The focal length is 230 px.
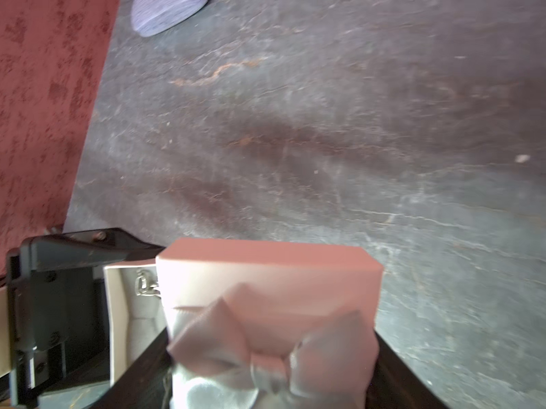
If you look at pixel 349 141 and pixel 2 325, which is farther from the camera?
pixel 349 141

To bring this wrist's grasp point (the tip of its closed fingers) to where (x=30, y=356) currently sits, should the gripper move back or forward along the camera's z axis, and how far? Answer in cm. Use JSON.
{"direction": "forward", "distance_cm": 5.2}

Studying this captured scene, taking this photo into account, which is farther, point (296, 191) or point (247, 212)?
point (247, 212)

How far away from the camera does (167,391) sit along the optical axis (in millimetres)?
77

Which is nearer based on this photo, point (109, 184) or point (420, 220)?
point (420, 220)

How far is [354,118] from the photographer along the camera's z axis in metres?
0.253

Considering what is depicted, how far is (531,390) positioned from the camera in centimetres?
19.3

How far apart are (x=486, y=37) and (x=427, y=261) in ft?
0.636

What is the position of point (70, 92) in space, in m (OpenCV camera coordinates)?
(-0.455, -0.233, 0.489)

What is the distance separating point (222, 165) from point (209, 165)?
0.076ft

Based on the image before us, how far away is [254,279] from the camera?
0.071 m

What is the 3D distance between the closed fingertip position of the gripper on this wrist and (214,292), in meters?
0.036

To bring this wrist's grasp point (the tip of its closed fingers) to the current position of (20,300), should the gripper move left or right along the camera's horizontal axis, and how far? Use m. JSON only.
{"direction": "left", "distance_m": 0.165}

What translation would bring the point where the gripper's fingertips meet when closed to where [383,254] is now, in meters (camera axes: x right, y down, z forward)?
(0.114, -0.002, 0.142)

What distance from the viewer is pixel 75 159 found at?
0.547 meters

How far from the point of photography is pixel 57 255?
14.6cm

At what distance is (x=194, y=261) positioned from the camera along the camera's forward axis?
0.071 meters

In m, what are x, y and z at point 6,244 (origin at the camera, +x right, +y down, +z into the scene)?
(-0.606, 0.085, 0.497)

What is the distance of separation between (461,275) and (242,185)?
0.245m

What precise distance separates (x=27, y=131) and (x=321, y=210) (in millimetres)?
618

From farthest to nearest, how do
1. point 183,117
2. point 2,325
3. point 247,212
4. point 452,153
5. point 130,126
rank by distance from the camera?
point 130,126 → point 183,117 → point 247,212 → point 452,153 → point 2,325

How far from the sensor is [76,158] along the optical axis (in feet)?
1.797

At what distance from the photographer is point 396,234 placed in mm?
234

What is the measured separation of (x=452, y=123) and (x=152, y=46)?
0.459 metres

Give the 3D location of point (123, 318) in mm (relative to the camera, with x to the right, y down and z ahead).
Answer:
(-91, 64, 136)

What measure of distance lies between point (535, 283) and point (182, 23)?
52.0 centimetres

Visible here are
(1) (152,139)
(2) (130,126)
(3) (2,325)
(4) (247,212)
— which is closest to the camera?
(3) (2,325)
